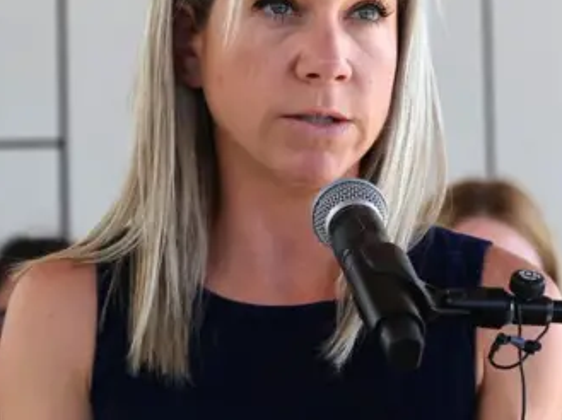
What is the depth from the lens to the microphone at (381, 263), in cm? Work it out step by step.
Edge pixels: (330, 183), (419, 362)
Actual size parallel to the image plane ≈ 11.0 cm
Size in pixels = √((419 − 330)² + (362 − 183)²) = 200 px
Focal length ≈ 4610 px
Distance = focal length × actual size ÷ size in pixels = 4610 × 11.0 ÷ 200 = 253.6 cm
